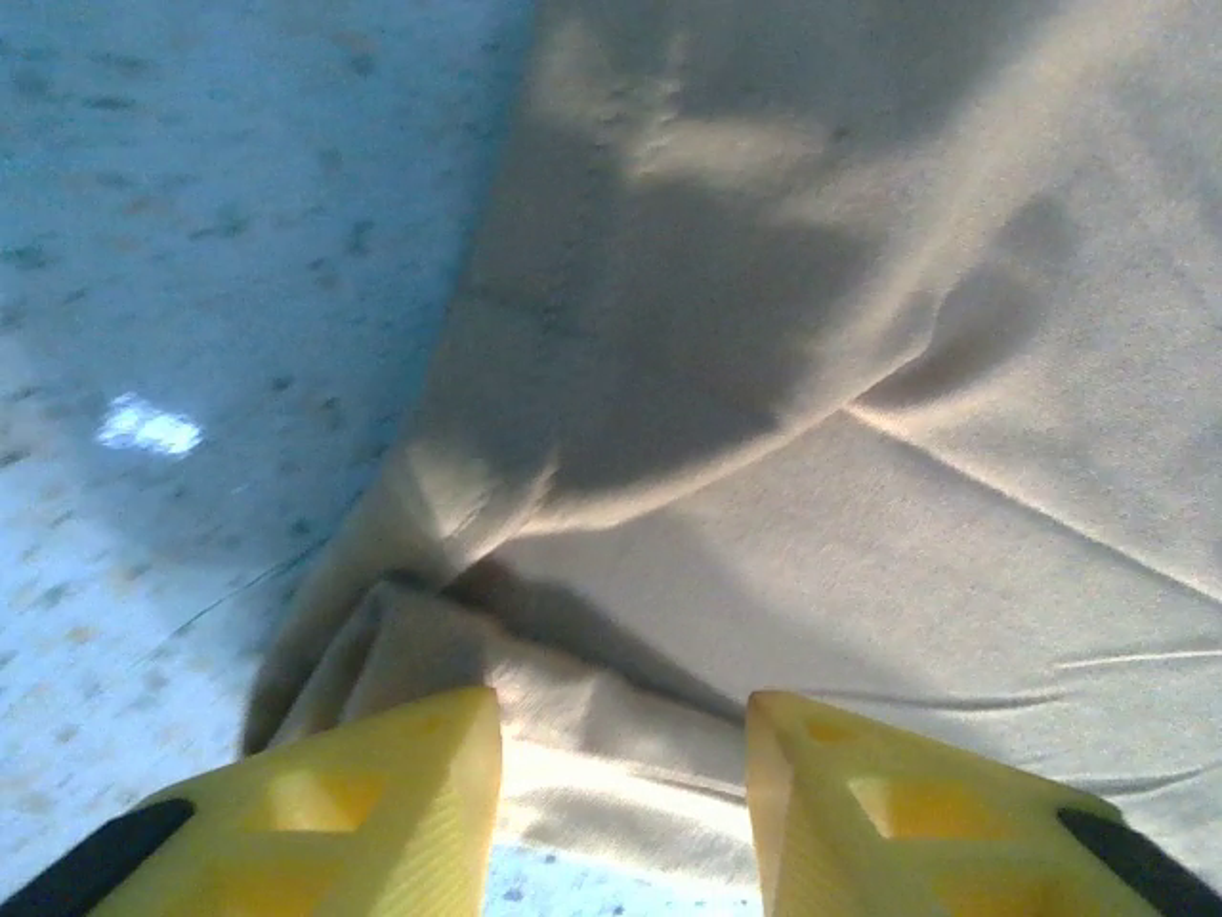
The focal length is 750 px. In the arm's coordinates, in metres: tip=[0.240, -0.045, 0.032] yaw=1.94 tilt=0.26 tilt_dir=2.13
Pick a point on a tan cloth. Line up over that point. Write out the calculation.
Tan cloth: pixel (892, 239)
Where the gripper would land: (583, 619)
Error right in the picture ≈ 0.042 m
Error up in the picture ≈ 0.054 m
Picture right, in the arm's axes = (cos(yaw), sin(yaw)) = (cos(1.94), sin(1.94)) = (-0.361, 0.933)
Picture up, in the arm's axes = (-sin(yaw), cos(yaw)) = (-0.933, -0.361)
Move = error right * picture right + error up * picture up = 0.042 * (-0.361, 0.933) + 0.054 * (-0.933, -0.361) = (-0.066, 0.020) m
Target = tip + move = (0.240, -0.045) + (-0.066, 0.020) = (0.174, -0.025) m
Length of the move = sqrt((-0.066)^2 + 0.020^2) = 0.069 m
Already lined up (within 0.02 m)? 0.069 >= 0.02, so no
